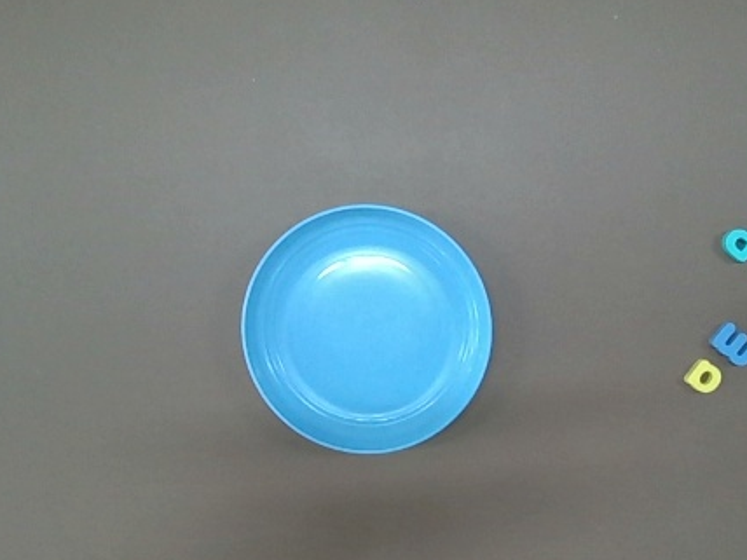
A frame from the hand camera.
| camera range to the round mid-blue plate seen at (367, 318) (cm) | 55.0 |
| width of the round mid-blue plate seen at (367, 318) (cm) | 19.7 |
